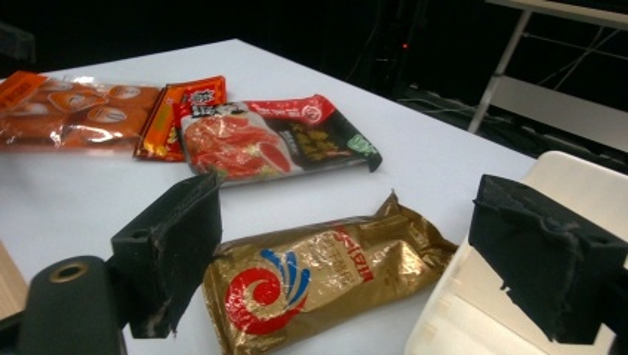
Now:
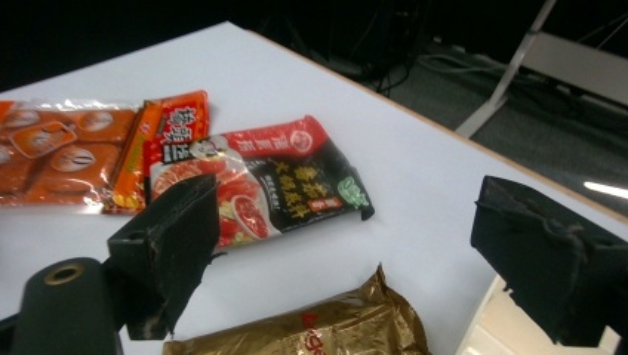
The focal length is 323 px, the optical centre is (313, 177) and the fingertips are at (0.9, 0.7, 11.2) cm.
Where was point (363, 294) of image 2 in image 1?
[378, 215]
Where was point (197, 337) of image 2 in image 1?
[232, 241]
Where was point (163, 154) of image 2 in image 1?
[192, 111]
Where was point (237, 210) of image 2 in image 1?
[262, 151]
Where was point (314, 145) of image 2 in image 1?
[323, 117]
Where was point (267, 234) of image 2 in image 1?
[290, 169]
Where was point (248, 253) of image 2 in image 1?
[271, 187]
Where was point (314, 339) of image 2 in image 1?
[342, 233]
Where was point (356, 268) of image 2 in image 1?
[367, 203]
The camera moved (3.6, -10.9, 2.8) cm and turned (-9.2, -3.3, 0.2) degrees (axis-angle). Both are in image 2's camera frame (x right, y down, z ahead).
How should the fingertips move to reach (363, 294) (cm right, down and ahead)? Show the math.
In image 1: (378, 215)
Lens distortion: small
With the camera's turn undone = (378, 215) rotated by (9.2, 3.3, -0.2) degrees = (397, 163)
Parallax in y = 163 − 294 = -131 px
Pixels from centre = 163 − 177 = -14 px
Depth = (focal length × move down − pixels from centre × move ahead) / parallax = (323 × (-10.9) − (-14) × 2.8) / (-131) = (-3520.7 − (-39.2)) / (-131) = -3481.5 / (-131) = 26.6 cm
Right of the camera = (x − centre x) × depth / focal length = (363 − 313) × 26.6 / 323 = 4.1 cm
Down from the camera = (y − centre y) × depth / focal length = (294 − 177) × 26.6 / 323 = 9.6 cm
From the fingertips = (right, down, depth) − fingertips = (4.1, 9.6, 26.6) − (0.9, 0.7, 11.2) = (3.2, 8.9, 15.4) cm
Would closing now pinch that exact spot? no
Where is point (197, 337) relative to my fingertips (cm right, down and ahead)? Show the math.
In image 1: (232, 241)
Lens distortion: small
With the camera's turn undone = (232, 241) rotated by (9.2, 3.3, -0.2) degrees = (253, 188)
Parallax in y = 188 − 337 = -149 px
Pixels from centre = 188 − 177 = 11 px
Depth = (focal length × move down − pixels from centre × move ahead) / parallax = (323 × (-10.9) − 11 × 2.8) / (-149) = (-3520.7 − 30.8) / (-149) = -3551.5 / (-149) = 23.8 cm
Right of the camera ≈ -8.6 cm
Down from the camera ≈ 12.0 cm
From the fingertips = (right, down, depth) − fingertips = (-8.6, 12.0, 23.8) − (0.9, 0.7, 11.2) = (-9.5, 11.3, 12.6) cm
Would closing now pinch that exact spot? no
